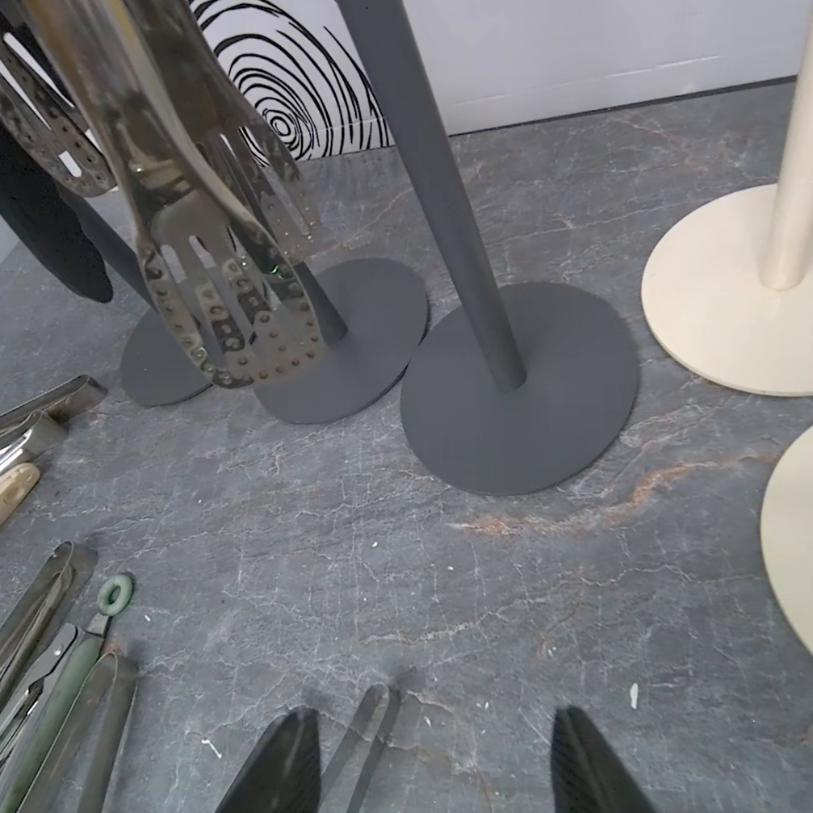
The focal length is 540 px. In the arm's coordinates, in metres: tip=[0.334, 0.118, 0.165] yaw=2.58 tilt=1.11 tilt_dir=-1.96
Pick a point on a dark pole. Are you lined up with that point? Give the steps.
Dark pole: at (387, 20)
Where the gripper would land if it went straight down: (562, 794)
Offset right in the picture ~ -0.004 m
Offset up in the picture ~ 0.181 m
Picture right, in the arm's axes = (cos(yaw), sin(yaw)) = (cos(2.58), sin(2.58)) = (-0.846, 0.533)
Picture up, in the arm's axes = (-sin(yaw), cos(yaw)) = (-0.533, -0.846)
Move = offset right * picture right + offset up * picture up = -0.004 * (-0.846, 0.533) + 0.181 * (-0.533, -0.846) = (-0.093, -0.155) m
Target = tip + move = (0.334, 0.118) + (-0.093, -0.155) = (0.241, -0.037) m
Length of the move = sqrt((-0.093)**2 + (-0.155)**2) = 0.181 m
Lined up (within 0.02 m)? 0.181 >= 0.02, so no
